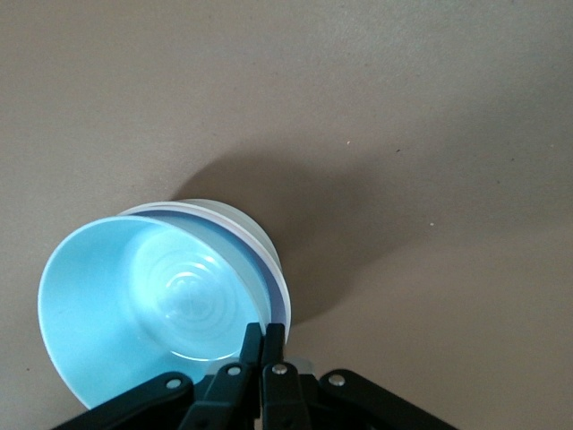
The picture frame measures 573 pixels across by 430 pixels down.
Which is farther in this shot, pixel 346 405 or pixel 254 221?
pixel 254 221

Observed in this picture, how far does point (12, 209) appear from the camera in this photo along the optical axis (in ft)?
0.75

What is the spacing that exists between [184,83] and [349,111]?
0.09 meters

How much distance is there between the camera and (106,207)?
22.0 centimetres

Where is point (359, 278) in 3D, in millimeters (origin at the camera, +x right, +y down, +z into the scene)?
(44, 38, 215)

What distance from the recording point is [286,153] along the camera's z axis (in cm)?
19.8

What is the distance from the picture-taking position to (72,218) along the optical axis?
0.23 metres

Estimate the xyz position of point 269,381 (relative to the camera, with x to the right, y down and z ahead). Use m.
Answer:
(-0.006, 0.052, 0.110)

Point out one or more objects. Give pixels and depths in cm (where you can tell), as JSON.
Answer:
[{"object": "blue bowl", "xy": [148, 304], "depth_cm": 20.2}, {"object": "thin pale band", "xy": [285, 300]}]

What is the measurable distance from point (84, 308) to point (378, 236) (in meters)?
0.16

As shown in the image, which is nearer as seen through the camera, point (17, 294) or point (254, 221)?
point (254, 221)

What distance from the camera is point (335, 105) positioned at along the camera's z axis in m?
0.19

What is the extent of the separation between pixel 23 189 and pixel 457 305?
0.940ft

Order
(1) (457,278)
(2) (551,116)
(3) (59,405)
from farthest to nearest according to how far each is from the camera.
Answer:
1. (3) (59,405)
2. (1) (457,278)
3. (2) (551,116)

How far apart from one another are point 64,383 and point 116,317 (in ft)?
0.42

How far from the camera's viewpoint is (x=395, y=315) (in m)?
0.22

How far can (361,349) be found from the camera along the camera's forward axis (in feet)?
0.75

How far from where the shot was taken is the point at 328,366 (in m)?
0.23
